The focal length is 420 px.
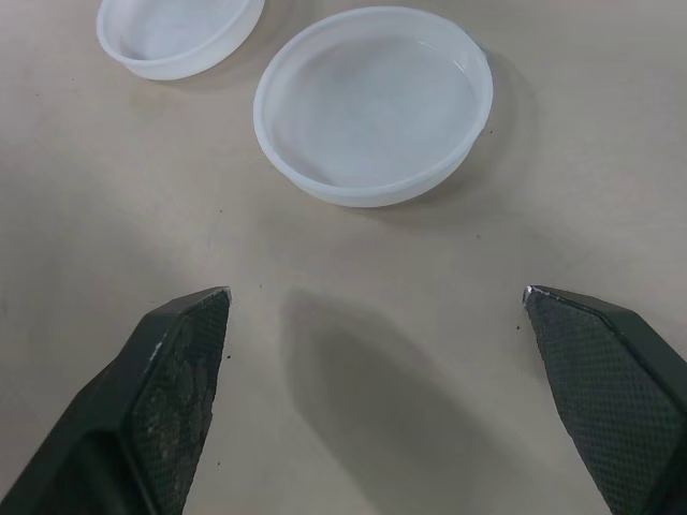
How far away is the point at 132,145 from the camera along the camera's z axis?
0.149 meters

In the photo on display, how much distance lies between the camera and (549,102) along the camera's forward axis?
11.9 cm

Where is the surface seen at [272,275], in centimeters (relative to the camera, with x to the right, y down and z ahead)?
(-2.0, 0.4, 11.8)

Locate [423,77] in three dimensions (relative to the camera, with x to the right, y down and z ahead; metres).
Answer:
(0.024, -0.055, 0.126)

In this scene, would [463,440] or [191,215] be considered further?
[191,215]

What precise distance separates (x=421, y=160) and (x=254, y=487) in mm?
94

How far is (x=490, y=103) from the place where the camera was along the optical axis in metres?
0.112

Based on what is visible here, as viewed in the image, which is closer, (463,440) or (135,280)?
(463,440)

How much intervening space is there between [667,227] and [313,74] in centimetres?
10.9

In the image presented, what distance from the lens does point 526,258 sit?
107mm

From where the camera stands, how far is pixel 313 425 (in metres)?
0.102

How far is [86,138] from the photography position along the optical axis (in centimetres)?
15.6

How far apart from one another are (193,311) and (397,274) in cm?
5.5

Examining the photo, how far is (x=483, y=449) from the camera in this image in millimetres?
94

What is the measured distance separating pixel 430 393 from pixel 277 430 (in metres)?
0.039

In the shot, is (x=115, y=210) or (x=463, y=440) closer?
(x=463, y=440)

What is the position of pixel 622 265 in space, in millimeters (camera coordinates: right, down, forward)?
(69, 1, 102)

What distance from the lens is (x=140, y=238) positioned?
0.133 metres

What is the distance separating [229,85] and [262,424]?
11.3 cm

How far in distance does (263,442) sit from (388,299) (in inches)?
1.85

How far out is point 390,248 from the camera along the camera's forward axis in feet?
0.376
